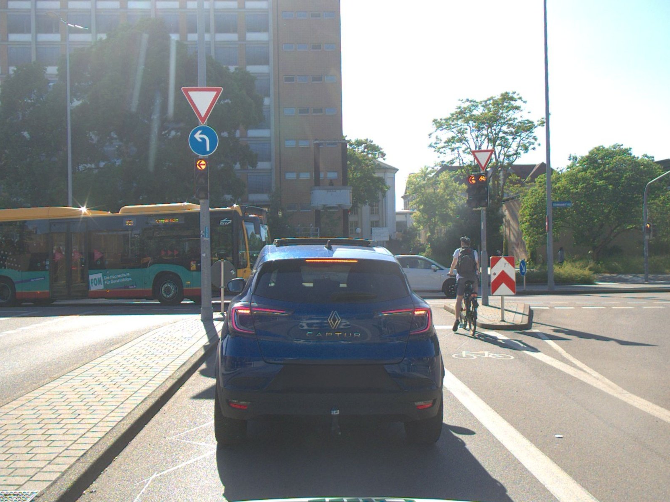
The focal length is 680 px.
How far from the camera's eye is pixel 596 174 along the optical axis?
145ft

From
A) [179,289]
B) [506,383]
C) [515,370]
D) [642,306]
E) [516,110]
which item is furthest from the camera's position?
[516,110]

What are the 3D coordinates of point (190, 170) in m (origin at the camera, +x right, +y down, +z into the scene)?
(-11.53, -6.11, 53.77)

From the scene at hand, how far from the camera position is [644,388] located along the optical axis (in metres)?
7.65

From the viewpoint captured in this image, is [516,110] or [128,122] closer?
[128,122]

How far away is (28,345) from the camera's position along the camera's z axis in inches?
450

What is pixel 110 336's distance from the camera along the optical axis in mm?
12415

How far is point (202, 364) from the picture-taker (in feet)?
29.0

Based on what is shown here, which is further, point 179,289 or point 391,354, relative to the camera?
point 179,289

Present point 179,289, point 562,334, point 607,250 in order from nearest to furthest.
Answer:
point 562,334, point 179,289, point 607,250

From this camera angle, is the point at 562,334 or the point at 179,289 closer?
the point at 562,334

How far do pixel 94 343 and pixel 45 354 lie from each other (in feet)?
3.83

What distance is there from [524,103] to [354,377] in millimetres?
69450

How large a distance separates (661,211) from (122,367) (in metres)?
40.7

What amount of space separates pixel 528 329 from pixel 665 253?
3852 cm

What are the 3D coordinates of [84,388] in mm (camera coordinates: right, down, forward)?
(-2551, 1341, 6867)

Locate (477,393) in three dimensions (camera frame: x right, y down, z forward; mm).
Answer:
(1553, 1479, 7391)

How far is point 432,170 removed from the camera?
6976cm

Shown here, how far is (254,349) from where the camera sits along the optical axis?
4.92 meters

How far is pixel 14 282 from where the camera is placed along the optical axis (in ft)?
72.9

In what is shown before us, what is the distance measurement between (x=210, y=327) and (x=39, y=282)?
12210 mm

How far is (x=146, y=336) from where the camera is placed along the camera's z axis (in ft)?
36.1

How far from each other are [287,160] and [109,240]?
5715cm
